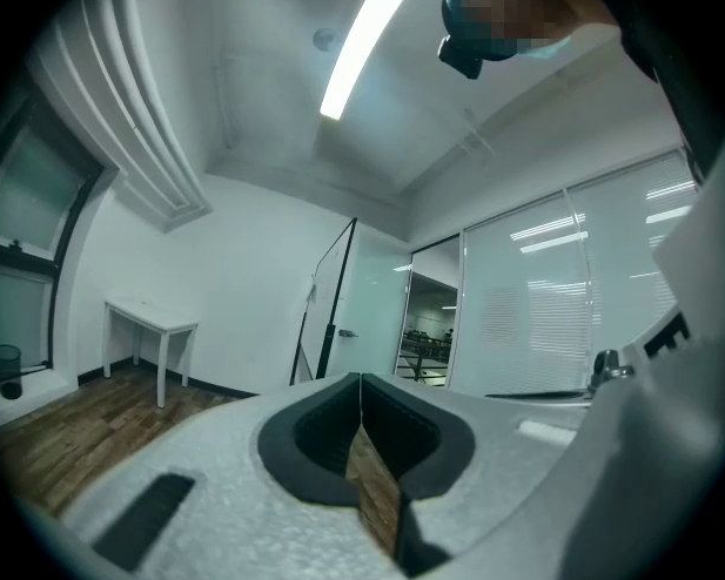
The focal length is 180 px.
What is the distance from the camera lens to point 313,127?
168.2cm

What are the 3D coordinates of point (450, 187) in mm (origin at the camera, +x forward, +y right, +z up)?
(2206, 1276, 1485)

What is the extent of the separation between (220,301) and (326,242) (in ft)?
4.68

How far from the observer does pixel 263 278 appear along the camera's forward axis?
185.0 cm

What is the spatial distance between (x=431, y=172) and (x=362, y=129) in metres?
1.25

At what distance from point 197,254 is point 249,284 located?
2.403ft

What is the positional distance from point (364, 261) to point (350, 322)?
2.739 ft

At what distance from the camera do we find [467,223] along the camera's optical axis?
1886mm

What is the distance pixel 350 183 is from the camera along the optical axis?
254.4cm

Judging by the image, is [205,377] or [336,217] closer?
[205,377]

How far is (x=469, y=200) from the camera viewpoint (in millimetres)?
1894

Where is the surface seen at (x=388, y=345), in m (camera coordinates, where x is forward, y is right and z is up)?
(2.368, 0.356, -0.769)

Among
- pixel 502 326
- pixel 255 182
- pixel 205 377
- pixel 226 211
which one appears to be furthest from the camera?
pixel 255 182

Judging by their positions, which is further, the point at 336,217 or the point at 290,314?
the point at 336,217

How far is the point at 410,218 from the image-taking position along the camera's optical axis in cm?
290.1

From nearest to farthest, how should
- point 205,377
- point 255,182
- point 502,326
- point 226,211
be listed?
point 502,326
point 205,377
point 226,211
point 255,182

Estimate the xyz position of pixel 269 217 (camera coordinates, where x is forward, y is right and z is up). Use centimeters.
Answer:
(193.3, -113.2, 88.5)

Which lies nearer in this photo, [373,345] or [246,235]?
[246,235]

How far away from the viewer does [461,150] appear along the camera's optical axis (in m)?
1.92

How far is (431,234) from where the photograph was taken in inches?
94.16

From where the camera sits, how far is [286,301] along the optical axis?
75.76 inches

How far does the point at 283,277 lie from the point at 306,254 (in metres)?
0.39

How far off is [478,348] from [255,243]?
101.07 inches
